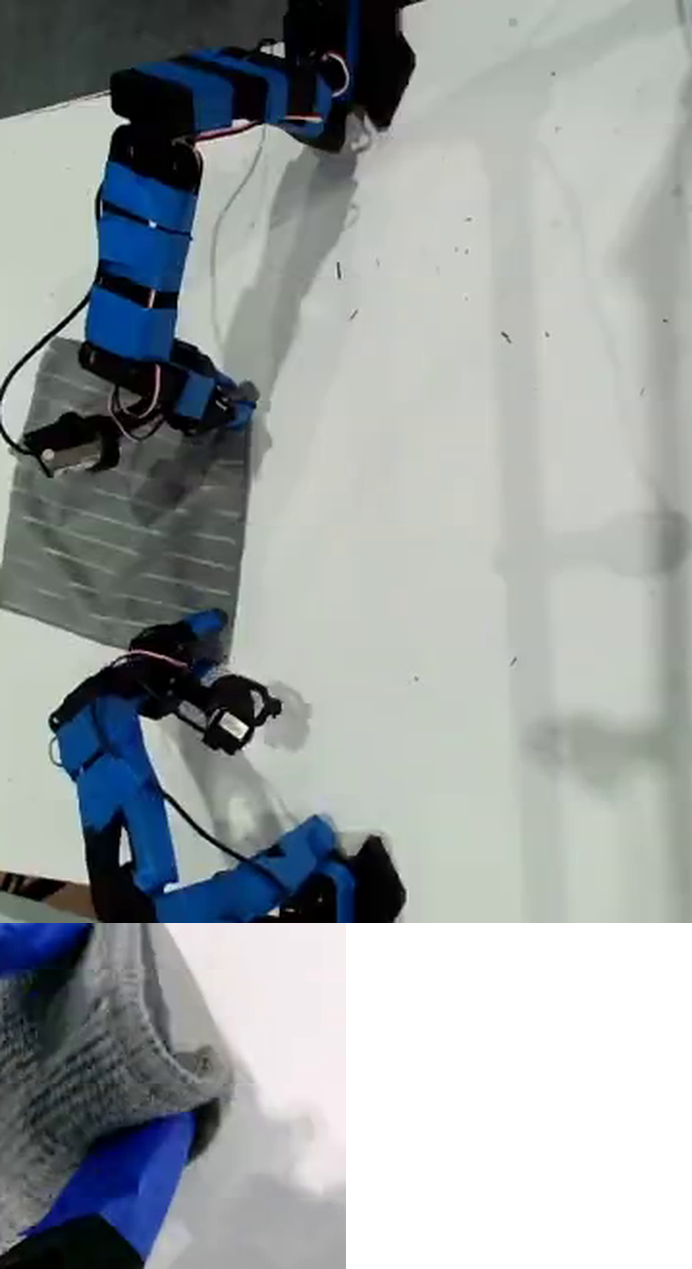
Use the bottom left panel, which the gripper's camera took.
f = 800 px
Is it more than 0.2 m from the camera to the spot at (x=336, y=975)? no
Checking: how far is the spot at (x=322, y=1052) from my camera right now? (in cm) 14.2 cm
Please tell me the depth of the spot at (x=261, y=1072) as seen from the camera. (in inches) 5.9 in
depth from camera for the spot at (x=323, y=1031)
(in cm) 14.0 cm
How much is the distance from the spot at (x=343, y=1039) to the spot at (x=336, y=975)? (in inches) 0.5 in
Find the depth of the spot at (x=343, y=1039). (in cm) 13.9 cm
